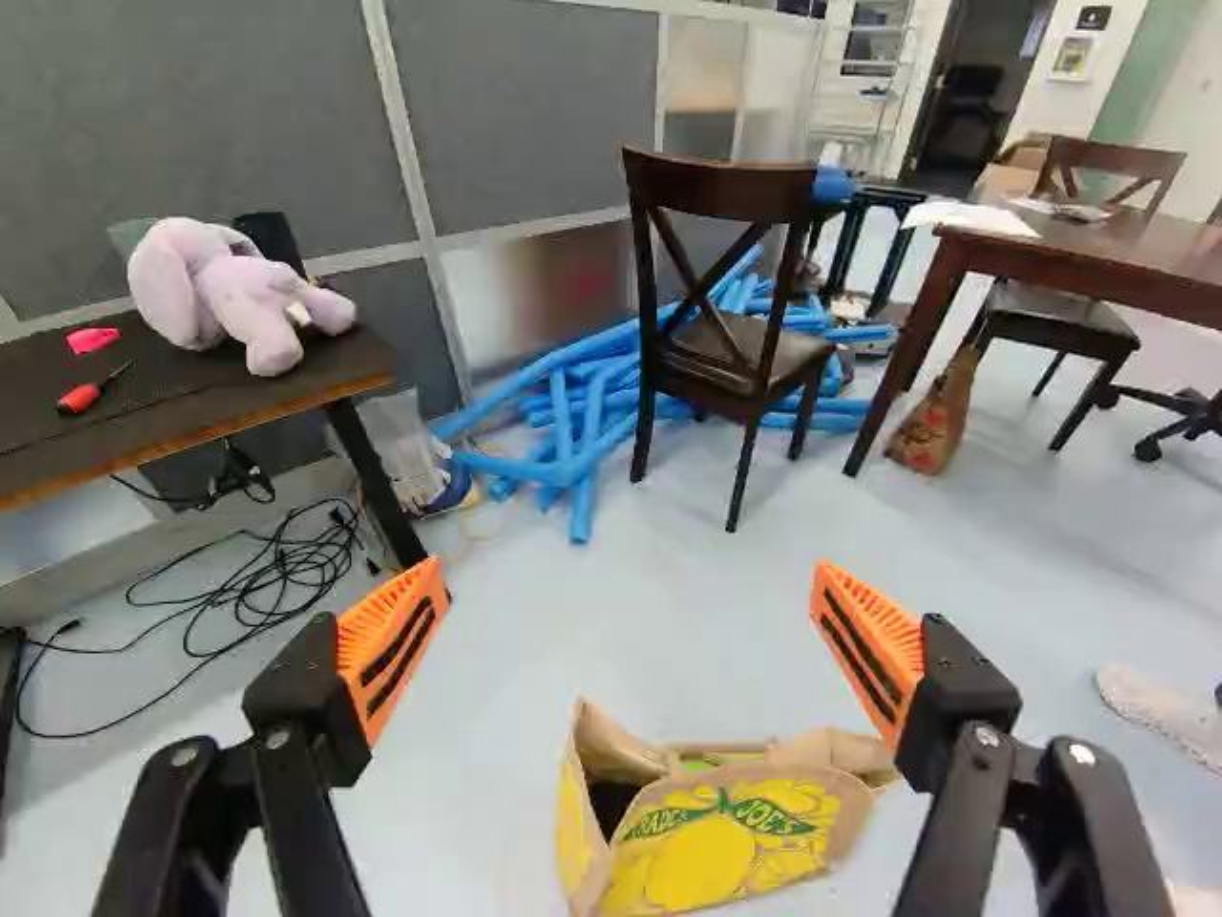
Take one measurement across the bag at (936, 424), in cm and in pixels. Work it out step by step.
Real size ~ 44.2 cm
Edges: (908, 467), (978, 362)
Size in the image = sqrt((978 - 908)**2 + (467 - 362)**2) = 126 px
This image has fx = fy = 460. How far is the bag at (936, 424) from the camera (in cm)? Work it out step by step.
Distance = focal length * real size / size in the image = 460 * 44.2 / 126 = 161.4 cm
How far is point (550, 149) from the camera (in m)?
1.38
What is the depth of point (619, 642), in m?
1.08
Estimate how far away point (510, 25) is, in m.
1.13
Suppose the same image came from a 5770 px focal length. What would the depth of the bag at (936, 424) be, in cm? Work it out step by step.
Distance = focal length * real size / size in the image = 5770 * 44.2 / 126 = 2024.1 cm
